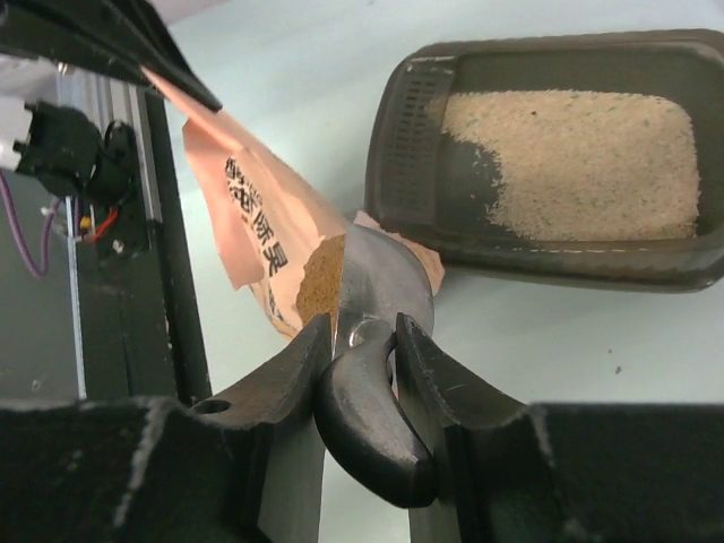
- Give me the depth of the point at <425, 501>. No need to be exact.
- 8 cm
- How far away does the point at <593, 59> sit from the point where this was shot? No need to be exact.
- 46 cm
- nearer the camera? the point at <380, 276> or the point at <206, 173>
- The point at <380, 276>
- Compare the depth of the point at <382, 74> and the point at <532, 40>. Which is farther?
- The point at <382, 74>
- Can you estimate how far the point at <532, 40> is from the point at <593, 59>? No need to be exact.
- 7 cm
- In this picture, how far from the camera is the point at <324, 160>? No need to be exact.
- 56 cm
